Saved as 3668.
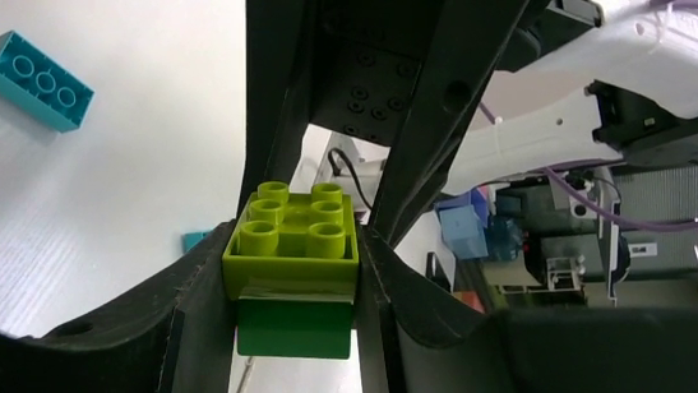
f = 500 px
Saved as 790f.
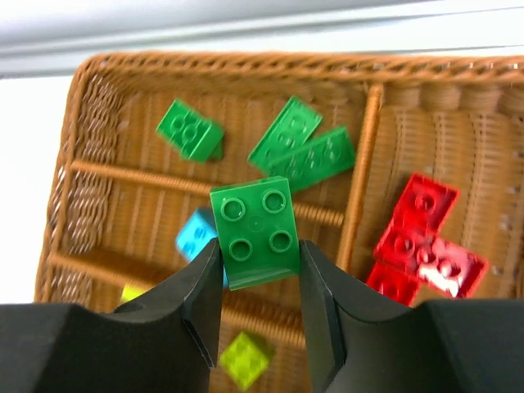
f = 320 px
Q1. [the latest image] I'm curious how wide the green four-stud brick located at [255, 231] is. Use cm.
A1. roughly 3.3 centimetres

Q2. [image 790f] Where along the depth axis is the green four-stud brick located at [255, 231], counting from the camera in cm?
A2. 13.7 centimetres.

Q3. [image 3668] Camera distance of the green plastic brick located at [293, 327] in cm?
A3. Around 12.6 centimetres.

